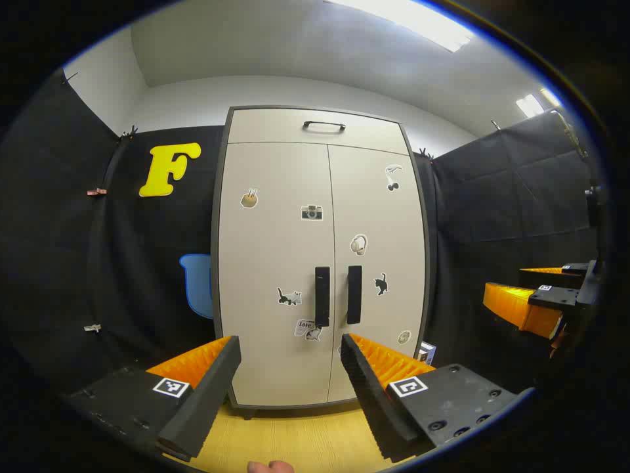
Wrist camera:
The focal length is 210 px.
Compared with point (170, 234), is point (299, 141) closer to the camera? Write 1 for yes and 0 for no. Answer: 1
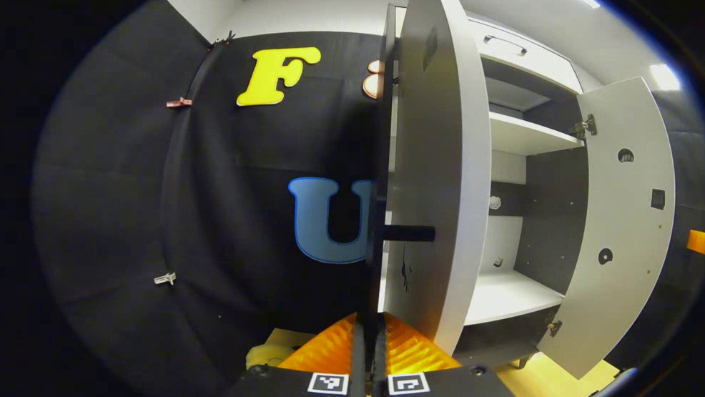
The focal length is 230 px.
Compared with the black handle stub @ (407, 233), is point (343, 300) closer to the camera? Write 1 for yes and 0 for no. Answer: 0
